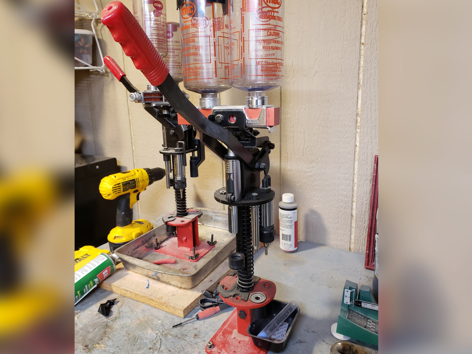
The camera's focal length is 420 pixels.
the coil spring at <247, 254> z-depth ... 809 millimeters
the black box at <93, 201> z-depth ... 1379 millimeters
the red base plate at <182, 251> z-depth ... 1143 millimeters
